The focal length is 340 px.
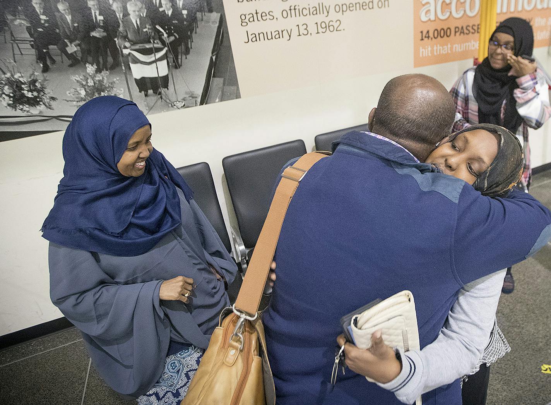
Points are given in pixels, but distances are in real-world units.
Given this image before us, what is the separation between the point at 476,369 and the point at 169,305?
1.01 metres

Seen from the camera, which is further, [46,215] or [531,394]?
[46,215]

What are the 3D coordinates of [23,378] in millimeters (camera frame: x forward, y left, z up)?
(2145, 1613, -1123)

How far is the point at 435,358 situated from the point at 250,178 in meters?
1.77

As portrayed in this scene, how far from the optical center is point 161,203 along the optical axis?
1.26 metres

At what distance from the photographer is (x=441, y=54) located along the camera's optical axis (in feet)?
9.14

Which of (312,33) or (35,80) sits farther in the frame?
(312,33)

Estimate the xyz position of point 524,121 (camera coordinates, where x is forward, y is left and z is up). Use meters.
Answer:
(2.29, -1.70, 0.55)

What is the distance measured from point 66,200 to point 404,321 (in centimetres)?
108

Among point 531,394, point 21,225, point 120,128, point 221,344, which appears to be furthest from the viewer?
point 21,225

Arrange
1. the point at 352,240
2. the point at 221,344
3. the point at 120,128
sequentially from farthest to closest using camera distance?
the point at 120,128
the point at 221,344
the point at 352,240

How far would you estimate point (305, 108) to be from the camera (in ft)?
8.36

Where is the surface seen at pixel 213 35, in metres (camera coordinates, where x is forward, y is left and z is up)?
(2.12, 0.40, 1.05)

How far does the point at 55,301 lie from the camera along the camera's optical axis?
43.8 inches

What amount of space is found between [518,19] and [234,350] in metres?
2.65

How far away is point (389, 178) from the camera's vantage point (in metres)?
0.65

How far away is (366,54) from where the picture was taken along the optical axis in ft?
8.39

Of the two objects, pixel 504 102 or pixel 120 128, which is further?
pixel 504 102

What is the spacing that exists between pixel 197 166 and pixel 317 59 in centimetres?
117

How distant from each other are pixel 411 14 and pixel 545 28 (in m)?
1.53

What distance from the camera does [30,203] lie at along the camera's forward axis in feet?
6.98

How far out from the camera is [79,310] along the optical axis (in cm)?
111

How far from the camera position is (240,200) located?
2.29m
